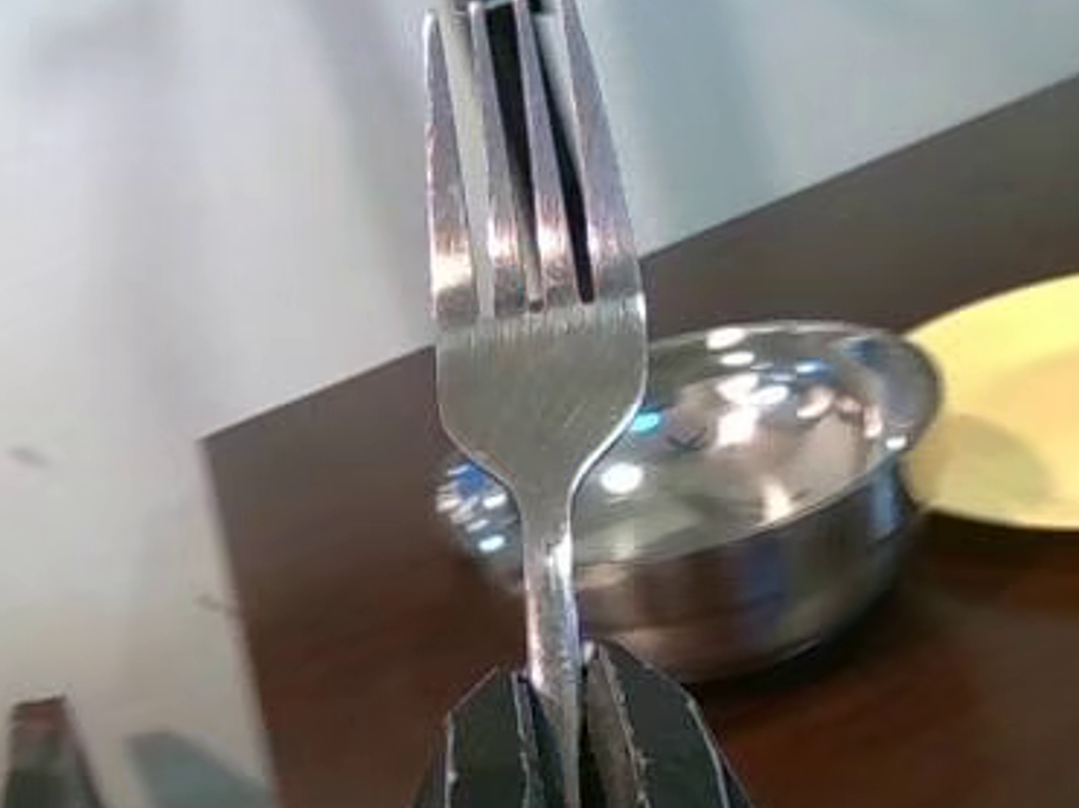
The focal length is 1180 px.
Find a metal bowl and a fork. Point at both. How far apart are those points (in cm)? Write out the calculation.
Metal bowl: at (734, 579), depth: about 30.4 cm
Fork: at (542, 353), depth: about 12.6 cm
Difference across the image: about 6.9 cm
Depth difference = 30.4 - 12.6 = 17.8 cm
Straight-line distance = sqrt(difference across the image^2 + depth difference^2) = sqrt(6.9^2 + 17.8^2) = 19.1 cm
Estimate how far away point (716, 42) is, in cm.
87.7
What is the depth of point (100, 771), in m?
1.01
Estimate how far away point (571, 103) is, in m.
0.14
